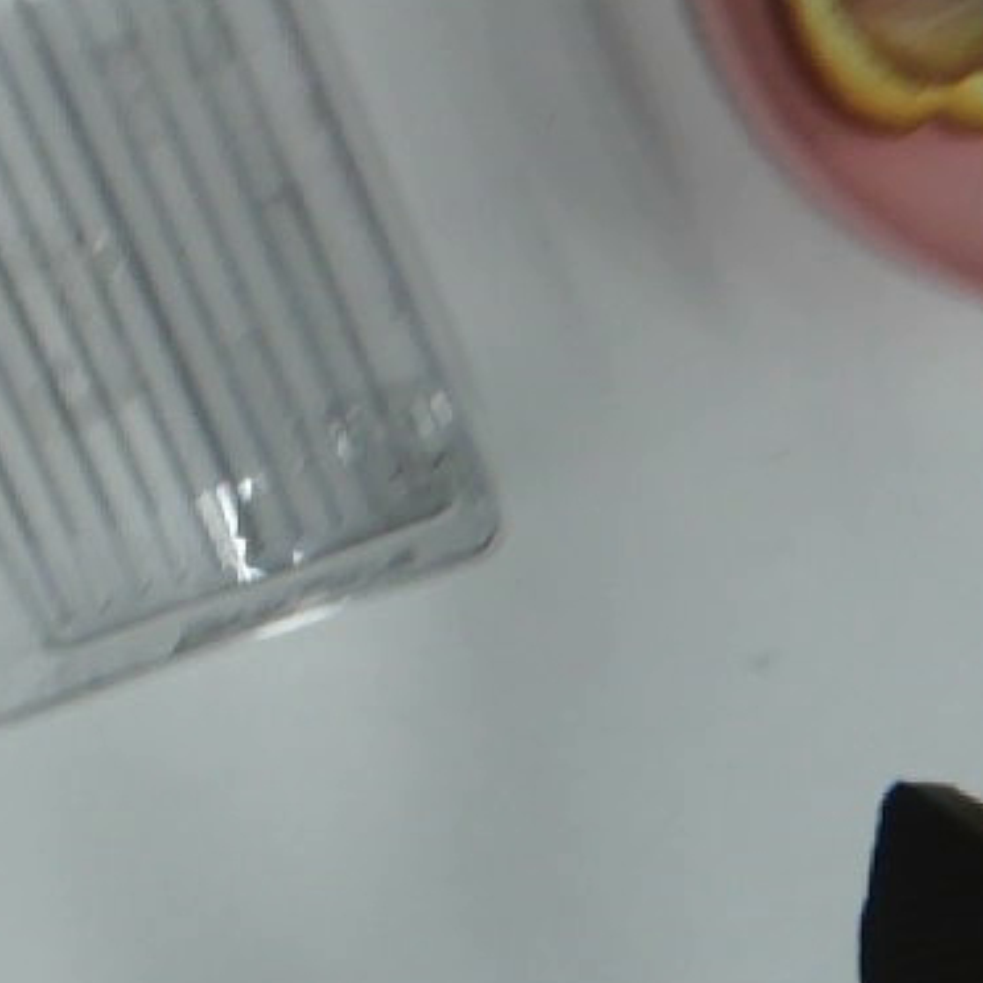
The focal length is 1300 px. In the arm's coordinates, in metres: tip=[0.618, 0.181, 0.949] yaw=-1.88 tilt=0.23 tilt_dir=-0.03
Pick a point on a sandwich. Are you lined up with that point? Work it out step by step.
Sandwich: pixel (976, 46)
Spot straight below the gripper: (380, 548)
Gap right in the image ≈ 0.129 m
Gap up in the image ≈ 0.119 m
Image right, in the arm's axes = (cos(yaw), sin(yaw)) = (cos(-1.88), sin(-1.88)) = (-0.304, -0.953)
Image up, in the arm's axes = (-sin(yaw), cos(yaw)) = (0.953, -0.304)
Move = gap right × image right + gap up × image up = 0.129 × (-0.304, -0.953) + 0.119 × (0.953, -0.304) = (0.074, -0.159) m
Goal = tip + move = (0.618, 0.181) + (0.074, -0.159) = (0.692, 0.022) m
Length of the move = √(0.074² + (-0.159)²) = 0.175 m
Lined up (within 0.02 m)? 0.175 ≥ 0.02, so no
